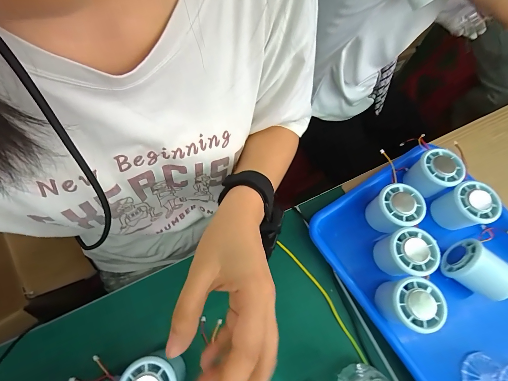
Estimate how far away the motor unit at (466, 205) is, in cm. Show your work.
Endpoints: (430, 213), (501, 200)
True size ~ 9.7 cm
Apparent size = sqrt((501 - 430)**2 + (213 - 200)**2) = 72 px
Focal length ~ 260 px
Distance from the camera = focal length * true size / apparent size = 260 * 9.7 / 72 = 35.0 cm
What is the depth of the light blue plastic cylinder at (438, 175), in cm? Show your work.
Endpoints: (455, 154), (420, 193)
True size ~ 7.5 cm
Apparent size = sqrt((455 - 420)**2 + (193 - 154)**2) = 52 px
Distance from the camera = focal length * true size / apparent size = 260 * 7.5 / 52 = 37.5 cm
